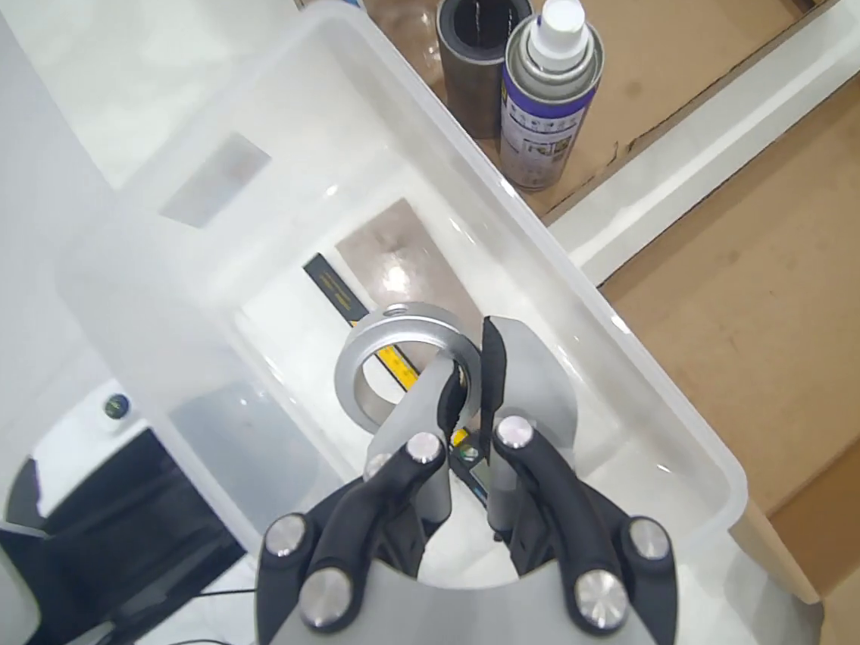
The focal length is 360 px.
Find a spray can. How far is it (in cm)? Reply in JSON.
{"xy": [554, 52], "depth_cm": 14.0}
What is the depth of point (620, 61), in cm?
23.9
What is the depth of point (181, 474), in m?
0.723
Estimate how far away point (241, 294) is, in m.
0.256
